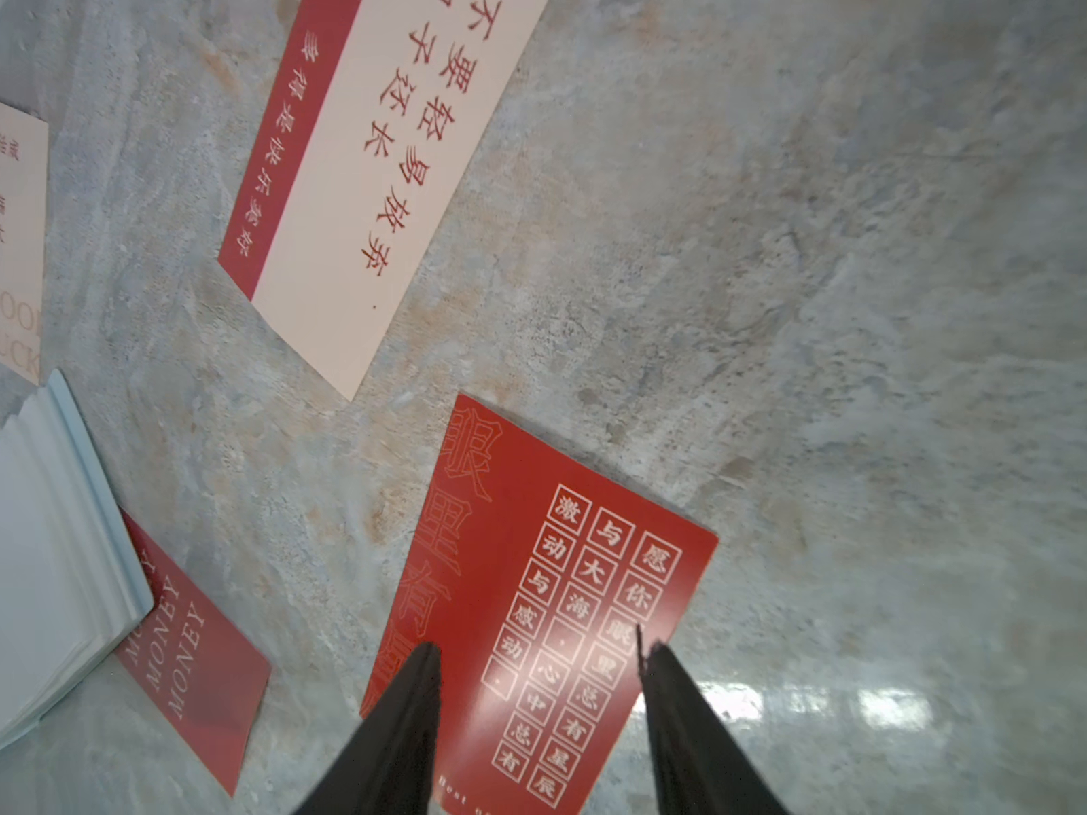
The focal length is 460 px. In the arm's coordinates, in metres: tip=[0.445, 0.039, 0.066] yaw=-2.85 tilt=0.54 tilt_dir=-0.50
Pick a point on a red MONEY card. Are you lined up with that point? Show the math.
Red MONEY card: pixel (548, 562)
Where the gripper would land: (619, 564)
Gap right in the picture ~ -0.024 m
Gap up in the picture ~ -0.003 m
Picture right, in the arm's axes = (cos(yaw), sin(yaw)) = (cos(-2.85), sin(-2.85)) = (-0.958, -0.287)
Picture up, in the arm's axes = (-sin(yaw), cos(yaw)) = (0.287, -0.958)
Move = gap right * picture right + gap up * picture up = -0.024 * (-0.958, -0.287) + (-0.003) * (0.287, -0.958) = (0.022, 0.010) m
New position = tip + move = (0.445, 0.039) + (0.022, 0.010) = (0.467, 0.049) m
Distance to move = sqrt(0.022**2 + 0.010**2) = 0.024 m
Lined up (within 0.02 m)? 0.024 >= 0.02, so no
